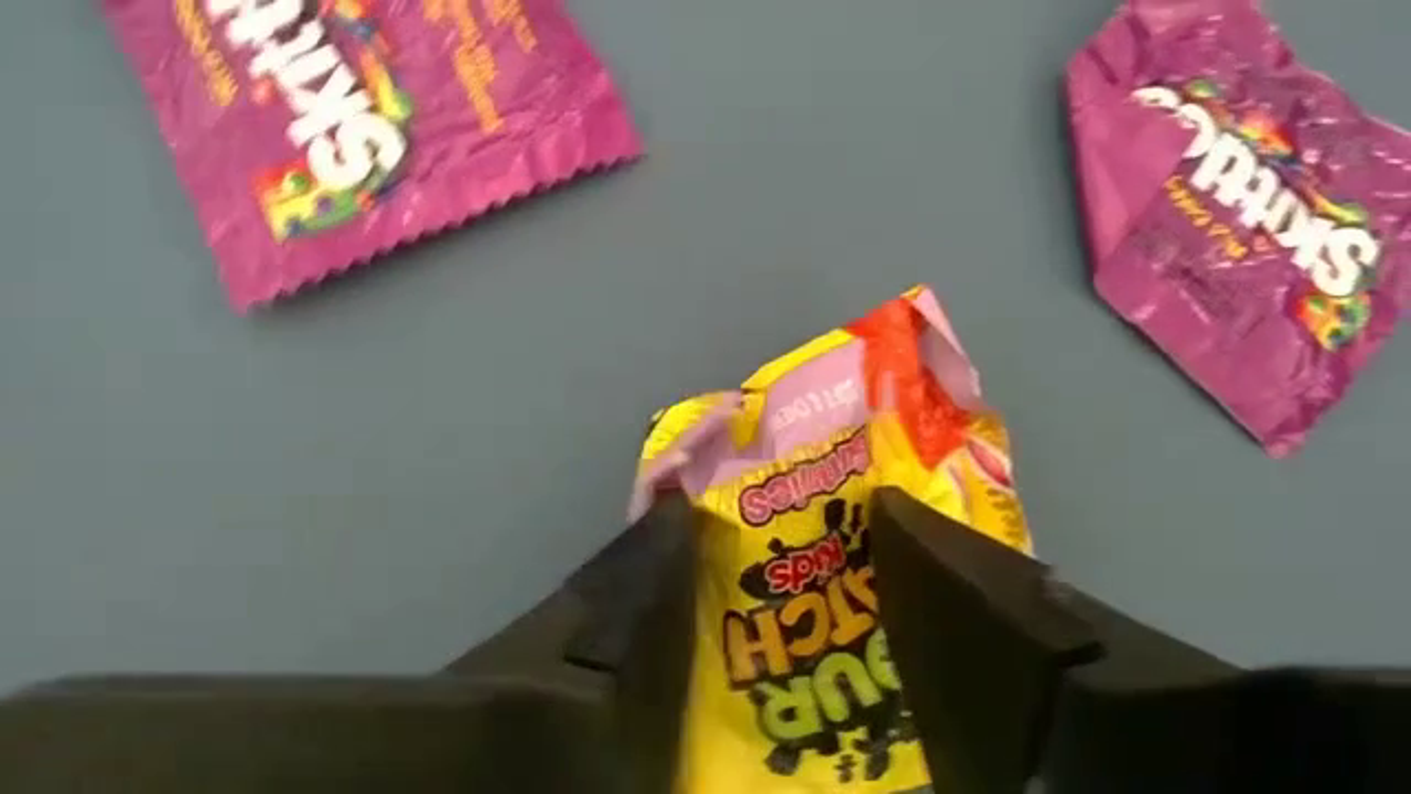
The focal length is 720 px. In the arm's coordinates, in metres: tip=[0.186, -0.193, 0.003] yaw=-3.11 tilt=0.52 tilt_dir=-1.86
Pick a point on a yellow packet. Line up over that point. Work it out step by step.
Yellow packet: at (854, 417)
Spot straight below the gripper: (777, 528)
Gap right in the image ≈ 0.009 m
Gap up in the image ≈ 0.016 m
Image right, in the arm's axes = (cos(yaw), sin(yaw)) = (cos(-3.11), sin(-3.11)) = (-1.000, -0.032)
Image up, in the arm's axes = (-sin(yaw), cos(yaw)) = (0.032, -1.000)
Move = gap right * image right + gap up * image up = 0.009 * (-1.000, -0.032) + 0.016 * (0.032, -1.000) = (-0.008, -0.016) m
New position = tip + move = (0.186, -0.193) + (-0.008, -0.016) = (0.178, -0.209) m
Length of the move = sqrt((-0.008)^2 + (-0.016)^2) = 0.018 m
Lined up already (within 0.02 m)? 0.018 < 0.02, so yes
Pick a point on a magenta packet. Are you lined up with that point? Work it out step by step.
Magenta packet: at (364, 117)
Spot straight below the gripper: (777, 528)
Gap right in the image ≈ -0.067 m
Gap up in the image ≈ 0.068 m
Image right, in the arm's axes = (cos(yaw), sin(yaw)) = (cos(-3.11), sin(-3.11)) = (-1.000, -0.032)
Image up, in the arm's axes = (-sin(yaw), cos(yaw)) = (0.032, -1.000)
Move = gap right * image right + gap up * image up = -0.067 * (-1.000, -0.032) + 0.068 * (0.032, -1.000) = (0.069, -0.066) m
New position = tip + move = (0.186, -0.193) + (0.069, -0.066) = (0.255, -0.259) m
Length of the move = sqrt(0.069^2 + (-0.066)^2) = 0.095 m
Lined up (within 0.02 m)? 0.095 >= 0.02, so no
